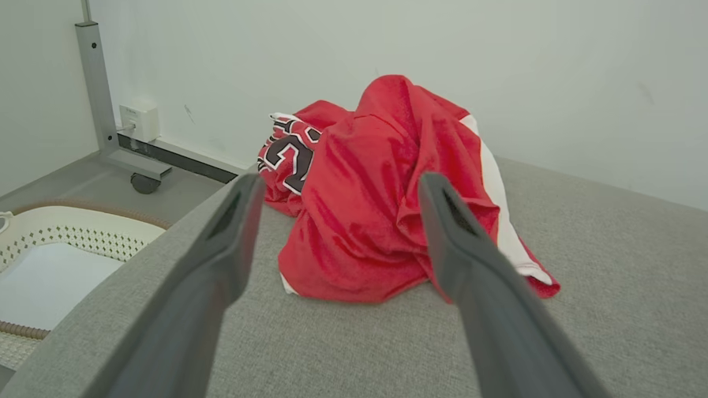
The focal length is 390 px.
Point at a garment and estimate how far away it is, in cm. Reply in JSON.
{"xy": [343, 159], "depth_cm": 27.2}
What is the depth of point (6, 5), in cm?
66.4
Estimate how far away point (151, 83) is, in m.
0.957
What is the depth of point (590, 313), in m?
0.260
